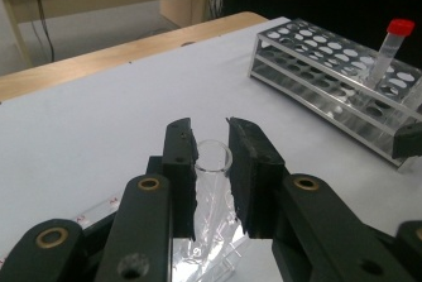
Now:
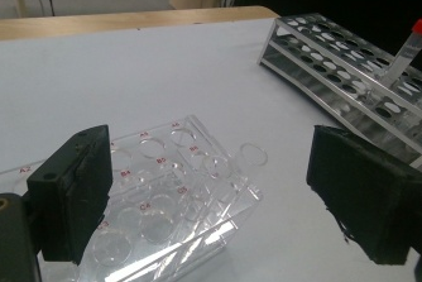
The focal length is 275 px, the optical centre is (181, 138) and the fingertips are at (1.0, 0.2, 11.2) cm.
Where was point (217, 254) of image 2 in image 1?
[228, 279]
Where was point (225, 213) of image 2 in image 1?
[230, 245]
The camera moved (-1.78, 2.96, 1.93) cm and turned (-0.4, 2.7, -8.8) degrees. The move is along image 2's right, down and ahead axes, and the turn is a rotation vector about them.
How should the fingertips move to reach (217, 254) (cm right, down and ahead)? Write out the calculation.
Same point in image 1: (228, 279)
Lens distortion: small
Corrected for the turn = (228, 279) rotated by (0.4, -2.7, 8.8) degrees = (193, 280)
Parallax in y = 280 - 254 = 26 px
Pixels from centre = 280 - 138 = 142 px
Depth = (focal length × move down - pixels from centre × move ahead) / parallax = (275 × 2.96 - 142 × 1.93) / 26 = (814 - 274.06) / 26 = 539.94 / 26 = 20.8 cm
Right of the camera = (x - centre x) × depth / focal length = (217 - 181) × 20.8 / 275 = 2.7 cm
Down from the camera = (y - centre y) × depth / focal length = (254 - 138) × 20.8 / 275 = 8.8 cm
Offset = (right, down, depth) - fingertips = (2.7, 8.8, 20.8) - (1.0, 0.2, 11.2) = (1.7, 8.6, 9.6) cm
Would the fingertips close on that exact spot? no
